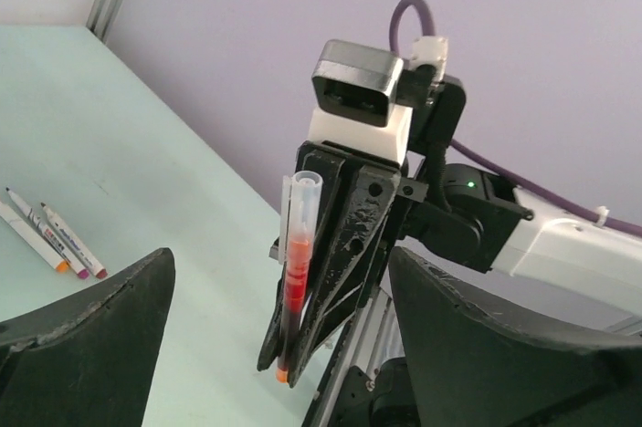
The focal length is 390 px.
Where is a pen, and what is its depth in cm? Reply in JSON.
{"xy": [23, 207], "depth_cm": 42.1}
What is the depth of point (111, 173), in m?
0.54
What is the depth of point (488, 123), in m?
0.59
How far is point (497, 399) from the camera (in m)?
0.07
